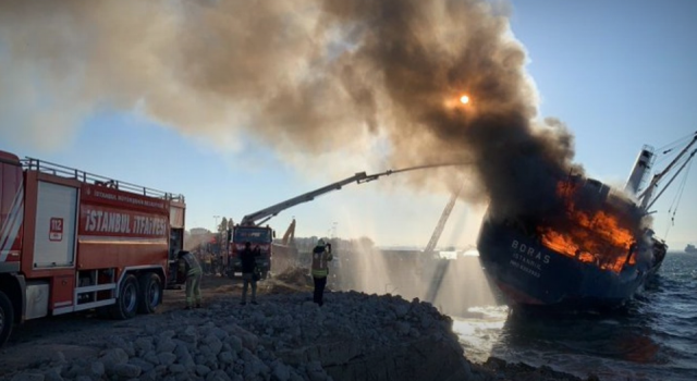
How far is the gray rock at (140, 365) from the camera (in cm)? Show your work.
Edge pixels: (128, 362), (155, 365)
Actual span ~ 35.9 cm
Span in the image = sqrt((155 - 128)**2 + (365 - 362)**2) = 27 px
Focal length ~ 540 px
Distance = focal length * actual span / span in the image = 540 * 35.9 / 27 = 718.0 cm
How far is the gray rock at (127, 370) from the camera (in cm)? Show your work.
Edge pixels: (113, 371), (141, 371)
Actual span ~ 35.9 cm
Span in the image = 141 - 113 = 28 px
Distance = focal length * actual span / span in the image = 540 * 35.9 / 28 = 692.4 cm
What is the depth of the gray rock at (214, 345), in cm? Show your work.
Edge pixels: (213, 334), (213, 354)
Actual span ~ 31.0 cm
Span in the image = 354 - 334 = 20 px
Distance = focal length * actual span / span in the image = 540 * 31.0 / 20 = 837.0 cm
